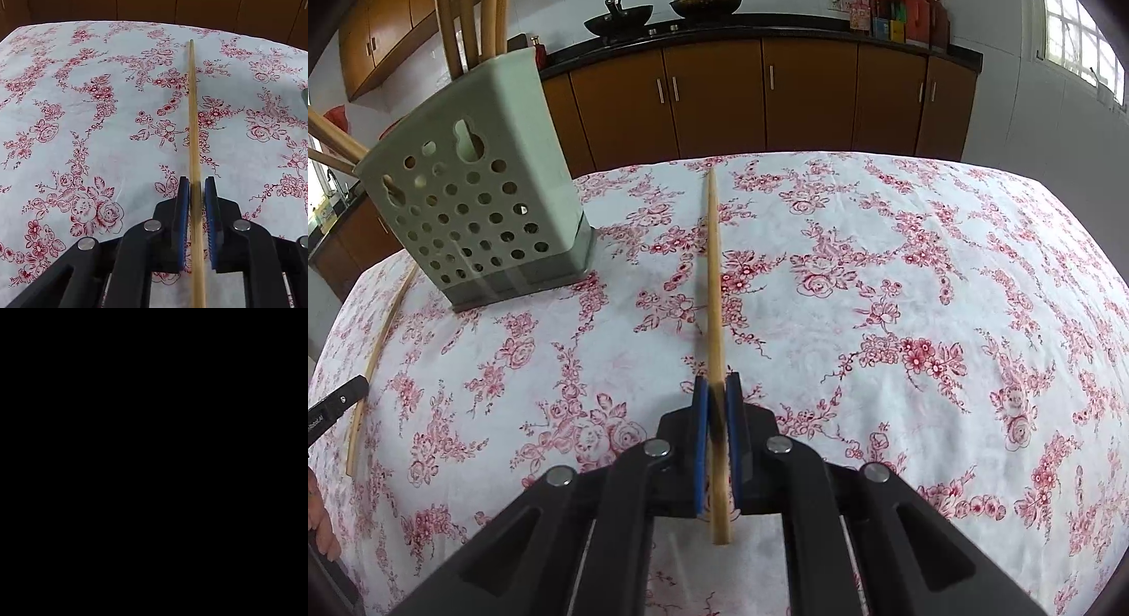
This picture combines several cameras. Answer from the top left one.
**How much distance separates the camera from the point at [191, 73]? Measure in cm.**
18 centimetres

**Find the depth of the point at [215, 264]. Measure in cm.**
7 centimetres

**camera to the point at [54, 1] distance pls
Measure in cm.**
107 centimetres

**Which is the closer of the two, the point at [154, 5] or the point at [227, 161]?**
The point at [227, 161]

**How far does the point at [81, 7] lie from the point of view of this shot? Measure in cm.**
111 centimetres

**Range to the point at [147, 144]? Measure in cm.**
15 centimetres

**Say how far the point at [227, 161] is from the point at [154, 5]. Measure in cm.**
126 centimetres

